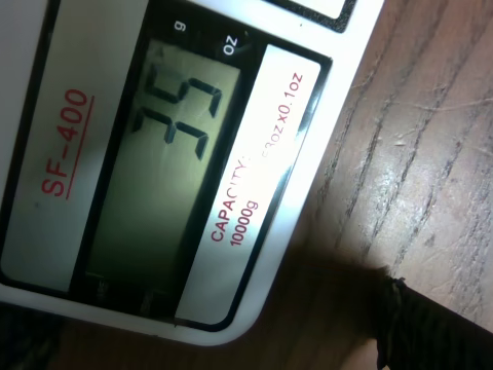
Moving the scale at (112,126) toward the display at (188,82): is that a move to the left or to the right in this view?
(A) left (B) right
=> B
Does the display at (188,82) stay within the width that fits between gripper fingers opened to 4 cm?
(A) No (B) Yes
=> B
